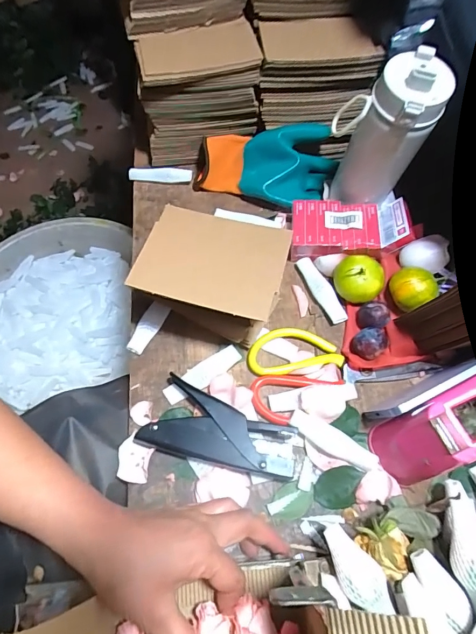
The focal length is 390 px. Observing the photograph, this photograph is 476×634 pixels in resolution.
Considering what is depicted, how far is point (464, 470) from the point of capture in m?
0.378

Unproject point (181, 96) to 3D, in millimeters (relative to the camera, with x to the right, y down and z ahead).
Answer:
(-68, -266, 468)

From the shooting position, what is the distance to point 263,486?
14.91 inches

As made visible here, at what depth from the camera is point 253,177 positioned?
0.510 m

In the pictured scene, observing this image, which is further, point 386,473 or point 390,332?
point 390,332

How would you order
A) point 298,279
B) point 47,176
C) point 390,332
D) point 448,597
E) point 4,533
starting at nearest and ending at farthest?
point 448,597
point 4,533
point 390,332
point 298,279
point 47,176

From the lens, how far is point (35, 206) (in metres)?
1.537

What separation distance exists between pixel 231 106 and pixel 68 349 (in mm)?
725

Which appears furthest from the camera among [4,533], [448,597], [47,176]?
[47,176]

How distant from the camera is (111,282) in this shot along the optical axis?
1.066 metres

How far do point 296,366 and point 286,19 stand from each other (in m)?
0.412

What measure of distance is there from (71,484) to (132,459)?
0.105 m

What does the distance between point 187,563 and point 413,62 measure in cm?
46.7

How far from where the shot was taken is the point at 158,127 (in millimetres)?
506

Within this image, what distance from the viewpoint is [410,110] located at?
1.130 ft

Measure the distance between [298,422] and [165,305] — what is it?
197mm

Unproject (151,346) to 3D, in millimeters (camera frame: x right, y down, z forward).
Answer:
(-98, 33, 440)

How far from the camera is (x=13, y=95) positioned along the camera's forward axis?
192.4cm

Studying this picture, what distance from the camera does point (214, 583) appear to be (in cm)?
29.1

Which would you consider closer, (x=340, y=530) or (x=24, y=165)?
(x=340, y=530)

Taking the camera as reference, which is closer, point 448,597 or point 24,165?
point 448,597

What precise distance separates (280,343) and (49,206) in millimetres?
1426

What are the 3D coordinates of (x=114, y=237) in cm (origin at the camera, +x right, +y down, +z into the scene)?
(-34.4, -22.3, 108.6)
